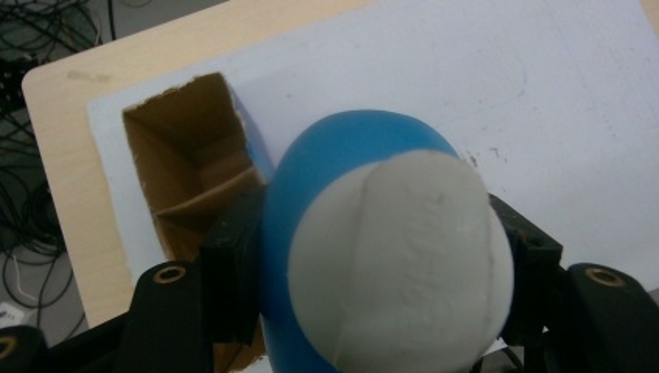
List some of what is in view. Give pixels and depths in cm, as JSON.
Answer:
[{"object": "bottle", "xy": [373, 249], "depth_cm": 5.7}]

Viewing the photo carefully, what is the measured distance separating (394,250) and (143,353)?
4.2 centimetres

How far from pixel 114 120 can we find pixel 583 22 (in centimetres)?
68.6

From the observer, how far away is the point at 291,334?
75 millimetres

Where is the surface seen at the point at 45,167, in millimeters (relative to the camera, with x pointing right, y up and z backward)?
(-412, 29, -485)

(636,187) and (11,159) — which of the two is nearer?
(636,187)

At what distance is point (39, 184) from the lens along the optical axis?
1.11 meters

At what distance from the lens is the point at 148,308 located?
0.06 metres

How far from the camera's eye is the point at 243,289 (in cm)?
7.4

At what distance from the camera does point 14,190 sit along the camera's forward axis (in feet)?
3.66

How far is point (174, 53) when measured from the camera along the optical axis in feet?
1.62

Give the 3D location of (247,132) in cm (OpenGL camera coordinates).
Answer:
(-7.6, 5.0, -31.4)

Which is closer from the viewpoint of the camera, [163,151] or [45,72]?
[163,151]

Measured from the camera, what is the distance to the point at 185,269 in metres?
0.07

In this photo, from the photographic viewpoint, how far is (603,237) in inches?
17.50

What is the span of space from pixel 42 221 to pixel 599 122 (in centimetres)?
148.5

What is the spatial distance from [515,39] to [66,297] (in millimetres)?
1436

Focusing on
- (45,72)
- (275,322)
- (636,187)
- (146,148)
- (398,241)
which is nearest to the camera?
(398,241)
